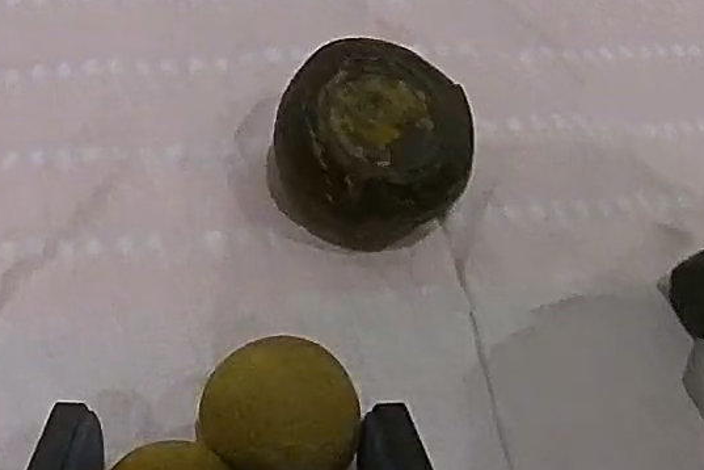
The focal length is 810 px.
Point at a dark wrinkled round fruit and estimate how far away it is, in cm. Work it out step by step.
Pixel: (370, 129)
Edges: (325, 239), (416, 56)
Size in pixels = √((416 - 325)² + (239 - 56)²) = 204 px
True size ≈ 3.7 cm
Depth = focal length × true size / size in pixels = 810 × 3.7 / 204 = 14.7 cm
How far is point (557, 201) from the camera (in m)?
0.15
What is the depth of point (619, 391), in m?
0.14
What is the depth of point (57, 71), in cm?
16.2
